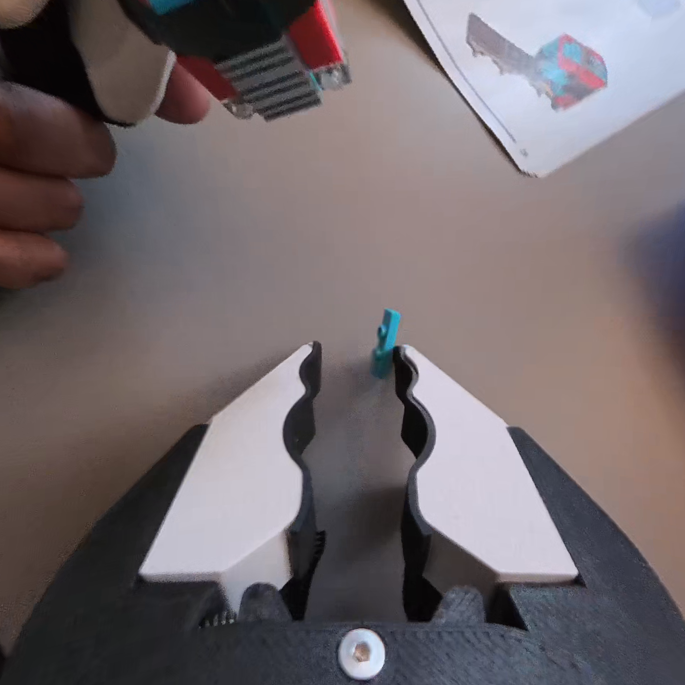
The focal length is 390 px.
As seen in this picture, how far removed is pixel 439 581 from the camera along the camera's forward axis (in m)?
0.07

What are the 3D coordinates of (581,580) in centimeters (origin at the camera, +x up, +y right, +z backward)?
(-3.9, 3.9, -5.8)

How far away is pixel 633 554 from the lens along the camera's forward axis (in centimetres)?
6.1

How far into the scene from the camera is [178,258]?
0.561ft

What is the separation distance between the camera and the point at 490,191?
0.18m

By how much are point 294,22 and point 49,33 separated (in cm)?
9.1

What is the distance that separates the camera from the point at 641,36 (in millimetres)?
198

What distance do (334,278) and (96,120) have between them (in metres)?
0.09

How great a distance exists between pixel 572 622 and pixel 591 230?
0.17 metres

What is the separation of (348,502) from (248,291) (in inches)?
3.67

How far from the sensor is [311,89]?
101 millimetres

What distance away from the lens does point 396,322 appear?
151mm

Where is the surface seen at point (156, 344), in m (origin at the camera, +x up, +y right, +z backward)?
(-0.003, -0.073, -0.160)

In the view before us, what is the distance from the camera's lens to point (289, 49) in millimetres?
88

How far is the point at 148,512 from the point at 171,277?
11.7 cm

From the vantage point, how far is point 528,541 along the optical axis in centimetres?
6.4

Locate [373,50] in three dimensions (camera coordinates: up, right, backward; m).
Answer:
(0.133, 0.015, -0.199)

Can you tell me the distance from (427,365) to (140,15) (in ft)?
0.32
